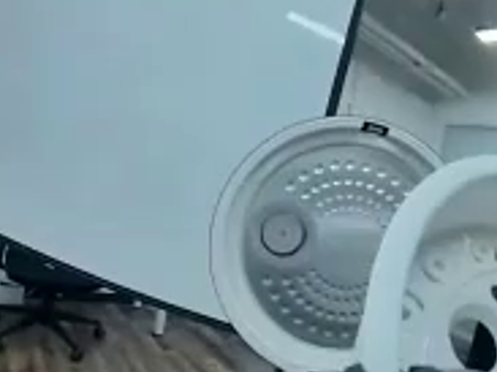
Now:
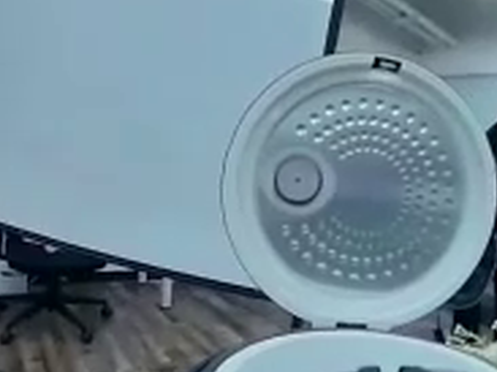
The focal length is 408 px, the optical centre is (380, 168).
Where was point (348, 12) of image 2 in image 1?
[359, 64]
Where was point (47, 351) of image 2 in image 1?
[35, 364]
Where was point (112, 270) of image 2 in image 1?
[107, 292]
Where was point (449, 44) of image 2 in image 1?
[462, 96]
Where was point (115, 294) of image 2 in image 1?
[109, 316]
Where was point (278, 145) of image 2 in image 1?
[267, 198]
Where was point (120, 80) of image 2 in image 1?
[132, 113]
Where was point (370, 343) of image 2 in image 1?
out of view
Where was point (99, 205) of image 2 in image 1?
[100, 231]
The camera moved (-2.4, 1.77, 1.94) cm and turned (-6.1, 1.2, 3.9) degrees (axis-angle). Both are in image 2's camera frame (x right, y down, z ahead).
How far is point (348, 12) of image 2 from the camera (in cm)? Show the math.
Match in image 1: (359, 64)
Lens distortion: too large to triangulate
Depth ≈ 401.8 cm
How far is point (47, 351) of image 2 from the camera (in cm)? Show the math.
Match in image 1: (35, 364)
Lens distortion: too large to triangulate
Depth ≈ 155.1 cm
